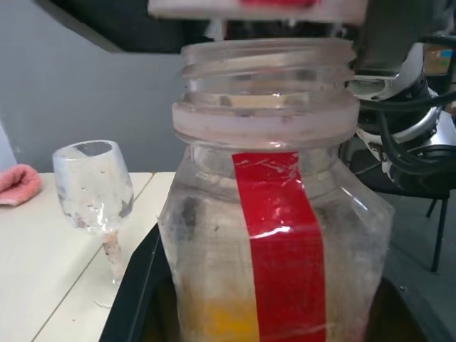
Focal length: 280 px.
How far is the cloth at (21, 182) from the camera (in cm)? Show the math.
True size ≈ 7.9 cm
Edges: (21, 164), (21, 204)
Apparent size = 204 - 164 = 40 px
Depth = focal length × true size / apparent size = 280 × 7.9 / 40 = 55.3 cm
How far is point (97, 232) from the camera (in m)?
0.268
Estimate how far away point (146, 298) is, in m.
0.057
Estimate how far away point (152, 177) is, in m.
0.577
